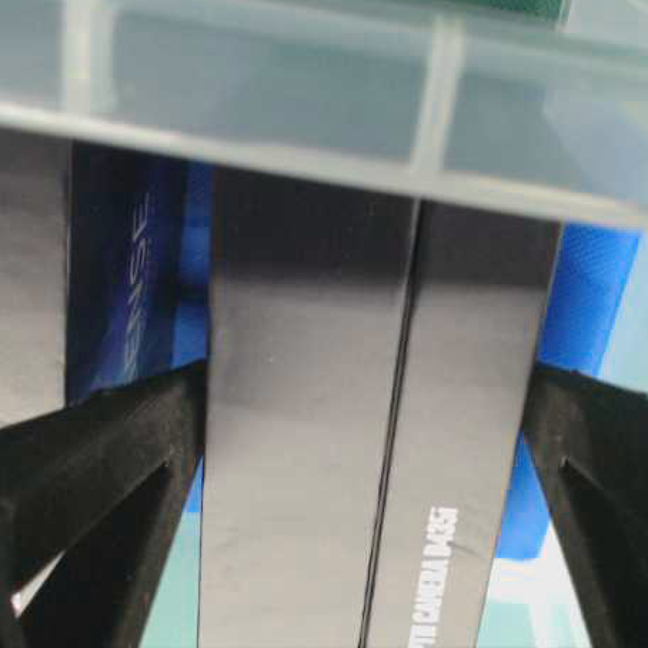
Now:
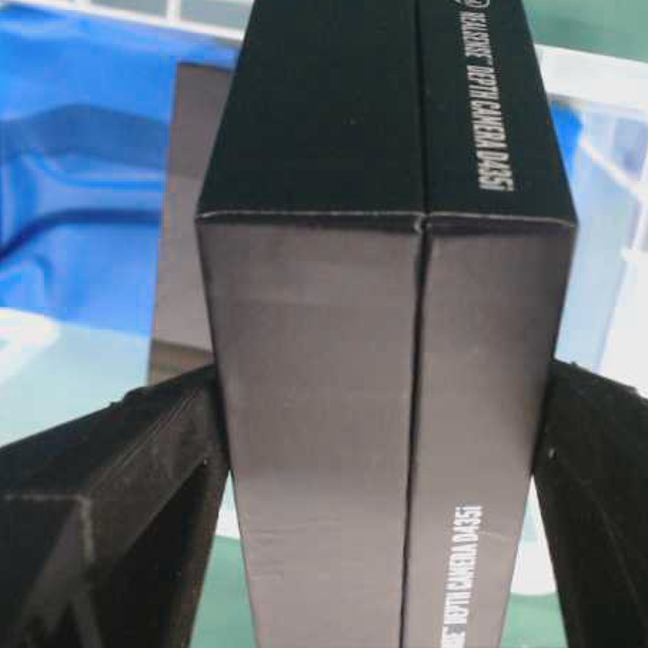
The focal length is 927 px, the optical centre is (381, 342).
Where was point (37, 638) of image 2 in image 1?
on the gripper
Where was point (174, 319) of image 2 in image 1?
out of view
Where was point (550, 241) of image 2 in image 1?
moved
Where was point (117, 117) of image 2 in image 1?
out of view
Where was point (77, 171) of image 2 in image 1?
out of view
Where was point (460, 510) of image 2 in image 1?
moved
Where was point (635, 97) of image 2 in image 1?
out of view
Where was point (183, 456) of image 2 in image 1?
on the gripper
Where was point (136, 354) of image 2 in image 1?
out of view
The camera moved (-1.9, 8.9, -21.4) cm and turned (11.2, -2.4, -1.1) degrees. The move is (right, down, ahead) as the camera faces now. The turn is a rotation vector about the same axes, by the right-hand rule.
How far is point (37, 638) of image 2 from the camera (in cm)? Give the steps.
Same point in image 1: it moves with the camera, so can't triangulate
Depth by eye ≈ 8.2 cm
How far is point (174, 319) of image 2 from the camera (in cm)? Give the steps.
Same point in image 1: out of view, so can't triangulate
Depth by eye ≈ 38.1 cm
